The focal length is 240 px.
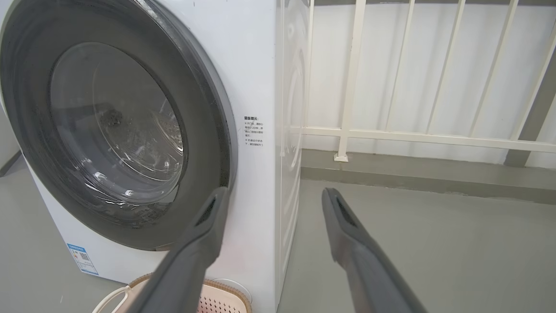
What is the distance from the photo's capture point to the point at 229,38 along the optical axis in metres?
0.313

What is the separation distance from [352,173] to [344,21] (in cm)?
70.3

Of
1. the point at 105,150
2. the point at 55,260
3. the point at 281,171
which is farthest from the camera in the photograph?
the point at 55,260

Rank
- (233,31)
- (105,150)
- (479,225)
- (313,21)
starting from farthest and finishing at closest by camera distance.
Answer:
(313,21), (479,225), (105,150), (233,31)

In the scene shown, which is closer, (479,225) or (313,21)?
(479,225)

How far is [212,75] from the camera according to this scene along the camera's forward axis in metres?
0.314

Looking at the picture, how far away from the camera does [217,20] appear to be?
30.7 cm

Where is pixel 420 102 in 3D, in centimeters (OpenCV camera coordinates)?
(69.2, -26.1, 115.3)

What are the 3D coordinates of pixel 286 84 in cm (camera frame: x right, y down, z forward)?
(1.3, -11.9, 39.1)

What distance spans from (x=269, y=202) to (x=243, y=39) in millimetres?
256

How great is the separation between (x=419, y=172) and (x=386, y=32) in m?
0.683

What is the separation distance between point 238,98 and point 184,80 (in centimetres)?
7.8

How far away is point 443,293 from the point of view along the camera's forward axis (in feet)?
2.083

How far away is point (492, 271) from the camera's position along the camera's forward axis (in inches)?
27.56

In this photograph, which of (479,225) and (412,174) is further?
(412,174)

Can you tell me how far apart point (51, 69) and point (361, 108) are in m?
1.175

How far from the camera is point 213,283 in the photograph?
49.4 centimetres

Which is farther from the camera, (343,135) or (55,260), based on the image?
(343,135)

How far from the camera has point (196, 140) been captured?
34.6 cm

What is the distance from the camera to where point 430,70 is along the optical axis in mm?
1093

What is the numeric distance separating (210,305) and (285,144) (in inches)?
15.10

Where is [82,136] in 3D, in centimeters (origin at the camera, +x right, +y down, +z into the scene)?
(-42.0, -4.4, 47.7)

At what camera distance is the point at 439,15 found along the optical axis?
39.65 inches
